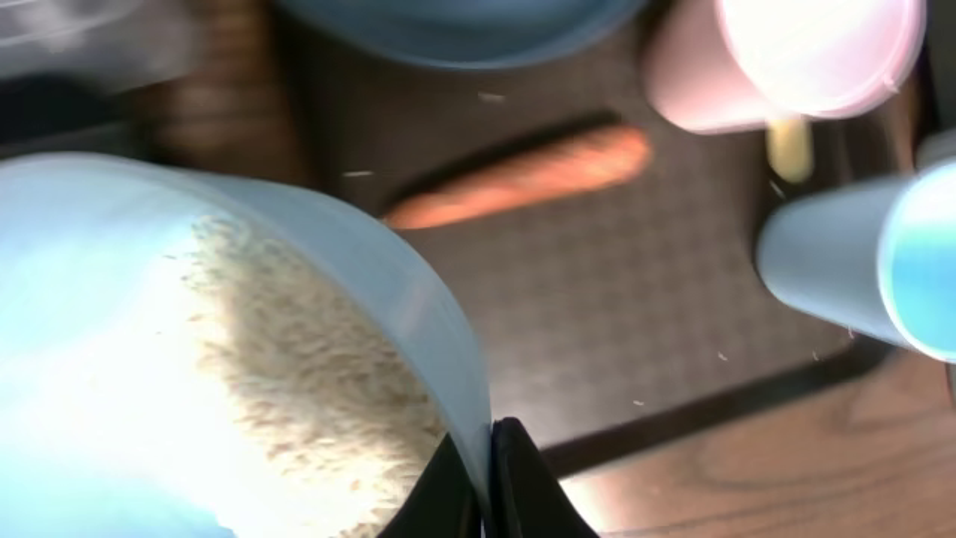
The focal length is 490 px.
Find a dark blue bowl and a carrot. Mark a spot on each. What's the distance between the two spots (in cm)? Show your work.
Dark blue bowl: at (453, 35), depth ~ 23.1 cm
Carrot: at (595, 159), depth ~ 22.1 cm
Offset across the image ~ 9.0 cm
Depth offset = 23.1 - 22.1 = 1.0 cm
Straight-line distance = sqrt(offset across the image**2 + depth offset**2) = sqrt(9.0**2 + 1.0**2) = 9.1 cm
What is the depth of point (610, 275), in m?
0.253
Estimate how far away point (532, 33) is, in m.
0.228
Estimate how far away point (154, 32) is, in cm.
21.3
